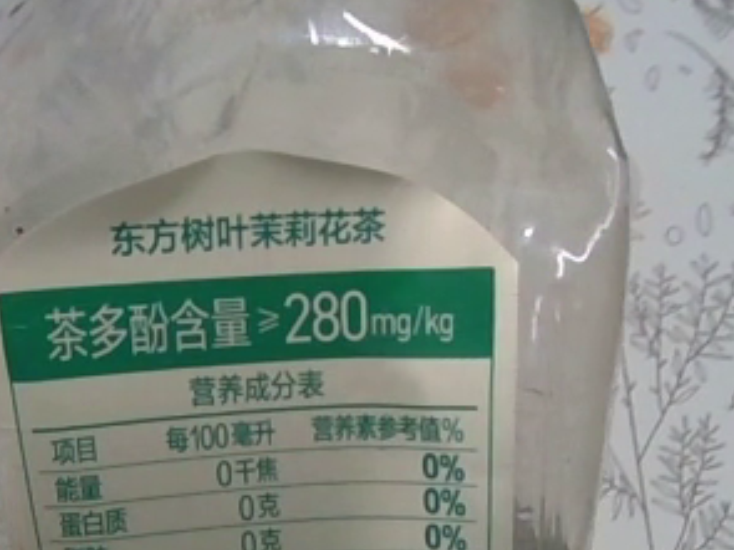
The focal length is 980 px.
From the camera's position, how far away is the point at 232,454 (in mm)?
77

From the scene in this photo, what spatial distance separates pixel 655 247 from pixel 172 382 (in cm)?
29.7

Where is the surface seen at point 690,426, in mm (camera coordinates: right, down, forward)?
(108, 51, 330)

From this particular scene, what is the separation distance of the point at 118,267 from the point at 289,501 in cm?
2.3

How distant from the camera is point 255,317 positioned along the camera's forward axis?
75 mm

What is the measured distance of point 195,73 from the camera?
74 millimetres

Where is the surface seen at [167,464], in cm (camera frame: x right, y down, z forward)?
(-1.6, 1.5, 7.7)

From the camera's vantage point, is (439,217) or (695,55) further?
(695,55)

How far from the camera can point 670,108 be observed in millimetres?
362

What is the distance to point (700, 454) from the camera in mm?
327

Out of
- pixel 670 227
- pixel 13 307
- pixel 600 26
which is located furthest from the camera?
pixel 600 26

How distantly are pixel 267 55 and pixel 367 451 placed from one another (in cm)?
3.1

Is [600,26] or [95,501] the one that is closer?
[95,501]

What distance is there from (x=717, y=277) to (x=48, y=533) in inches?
11.93

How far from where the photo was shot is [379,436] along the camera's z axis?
7.7cm

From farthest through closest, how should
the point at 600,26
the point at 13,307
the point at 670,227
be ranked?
the point at 600,26, the point at 670,227, the point at 13,307

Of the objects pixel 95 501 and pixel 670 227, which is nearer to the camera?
pixel 95 501

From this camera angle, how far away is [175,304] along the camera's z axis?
7.5 centimetres

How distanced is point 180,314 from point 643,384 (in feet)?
0.939

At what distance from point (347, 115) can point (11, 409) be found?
0.035 meters

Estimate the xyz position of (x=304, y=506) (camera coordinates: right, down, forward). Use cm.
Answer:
(-0.5, 1.9, 7.8)

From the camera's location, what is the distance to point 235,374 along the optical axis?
0.249ft

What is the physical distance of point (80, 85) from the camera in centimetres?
7.6
